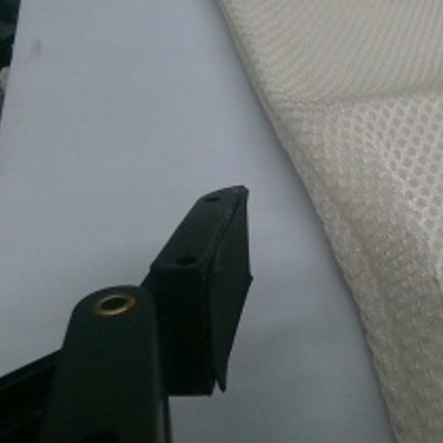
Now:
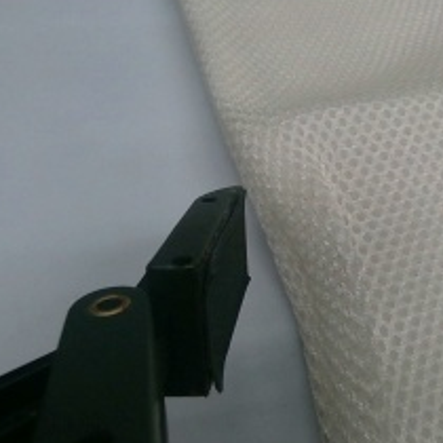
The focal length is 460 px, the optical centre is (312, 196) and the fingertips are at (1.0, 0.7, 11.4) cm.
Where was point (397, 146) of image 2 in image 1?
out of view
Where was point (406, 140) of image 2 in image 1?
out of view
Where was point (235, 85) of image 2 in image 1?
[286, 81]
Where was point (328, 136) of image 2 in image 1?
[386, 124]
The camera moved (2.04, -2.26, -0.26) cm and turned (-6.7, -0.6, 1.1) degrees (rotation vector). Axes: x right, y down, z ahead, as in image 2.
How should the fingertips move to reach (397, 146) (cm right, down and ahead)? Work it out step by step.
In image 1: out of view, so can't triangulate
Depth by eye ≈ 16.5 cm
Right of the camera = (x − centre x) × depth / focal length = (397 − 312) × 16.5 / 460 = 3.0 cm
Down from the camera = (y − centre y) × depth / focal length = (146 − 196) × 16.5 / 460 = -1.8 cm
Offset = (right, down, depth) − fingertips = (3.0, -1.8, 16.5) − (1.0, 0.7, 11.4) = (2.0, -2.5, 5.1) cm
Would the fingertips close on that exact spot? no
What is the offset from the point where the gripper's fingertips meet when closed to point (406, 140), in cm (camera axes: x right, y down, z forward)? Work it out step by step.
In image 1: out of view, so can't triangulate
Depth by eye ≈ 16.7 cm
Right of the camera = (x − centre x) × depth / focal length = (406 − 312) × 16.7 / 460 = 3.4 cm
Down from the camera = (y − centre y) × depth / focal length = (140 − 196) × 16.7 / 460 = -2.0 cm
Offset = (right, down, depth) − fingertips = (3.4, -2.0, 16.7) − (1.0, 0.7, 11.4) = (2.4, -2.7, 5.3) cm
Would the fingertips close on that exact spot? no
